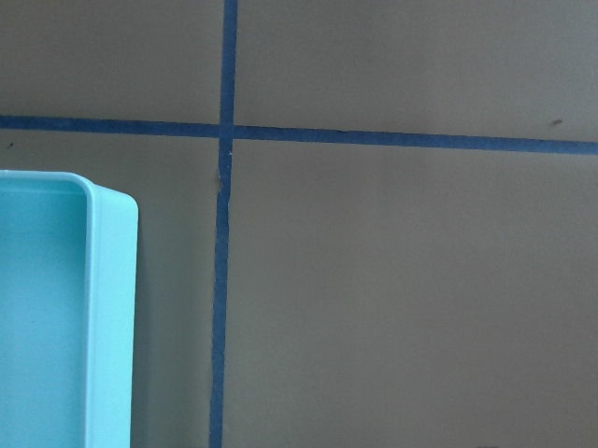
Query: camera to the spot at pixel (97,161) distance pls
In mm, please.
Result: Its depth is about 327 millimetres.
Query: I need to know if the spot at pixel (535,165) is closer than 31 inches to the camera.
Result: yep
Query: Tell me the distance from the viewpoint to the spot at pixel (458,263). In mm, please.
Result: Its depth is about 342 millimetres.
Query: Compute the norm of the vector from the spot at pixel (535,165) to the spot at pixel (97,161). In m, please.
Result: ~0.341 metres
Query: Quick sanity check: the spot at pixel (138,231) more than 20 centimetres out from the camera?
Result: yep
